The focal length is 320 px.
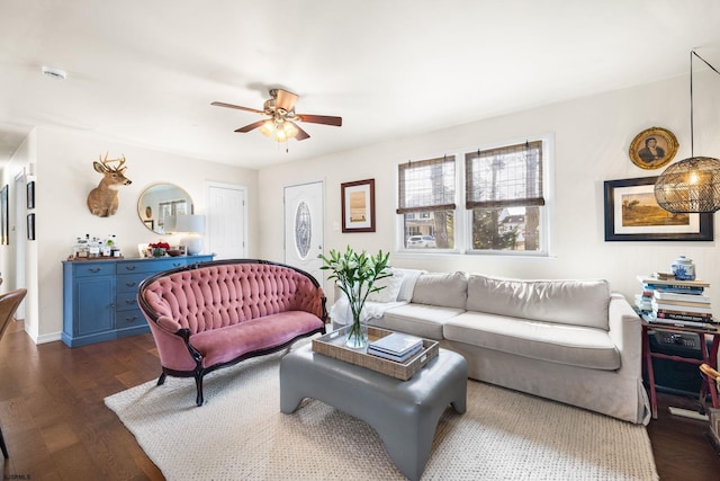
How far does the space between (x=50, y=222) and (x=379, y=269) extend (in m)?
4.17

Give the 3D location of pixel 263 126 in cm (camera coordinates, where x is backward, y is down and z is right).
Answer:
(-296, -105, -89)

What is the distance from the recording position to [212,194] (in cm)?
539

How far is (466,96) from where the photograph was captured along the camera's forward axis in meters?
3.02

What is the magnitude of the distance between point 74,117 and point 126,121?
486mm

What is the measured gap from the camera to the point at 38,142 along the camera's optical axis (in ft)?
12.2

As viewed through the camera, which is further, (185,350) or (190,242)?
(190,242)

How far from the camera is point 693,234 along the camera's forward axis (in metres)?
2.58

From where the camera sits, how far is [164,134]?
401cm

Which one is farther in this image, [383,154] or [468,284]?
[383,154]

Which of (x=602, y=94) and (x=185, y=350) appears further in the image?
(x=602, y=94)

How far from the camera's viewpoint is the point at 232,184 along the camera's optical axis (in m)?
5.70

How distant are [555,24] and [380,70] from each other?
1190mm

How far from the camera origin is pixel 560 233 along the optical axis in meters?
3.18

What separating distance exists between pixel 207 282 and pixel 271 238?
287 centimetres

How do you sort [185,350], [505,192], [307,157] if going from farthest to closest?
1. [307,157]
2. [505,192]
3. [185,350]

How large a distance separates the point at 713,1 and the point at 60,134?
5976 mm

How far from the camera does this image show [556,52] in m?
2.31

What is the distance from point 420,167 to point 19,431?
4.20m

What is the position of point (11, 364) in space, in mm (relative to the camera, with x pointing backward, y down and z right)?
(-3094, 1198, -3371)

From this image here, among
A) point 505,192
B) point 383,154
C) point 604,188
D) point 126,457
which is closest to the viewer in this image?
point 126,457

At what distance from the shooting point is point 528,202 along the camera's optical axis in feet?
11.0

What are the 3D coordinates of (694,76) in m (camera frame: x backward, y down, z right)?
(-2.60, -1.33, 2.72)
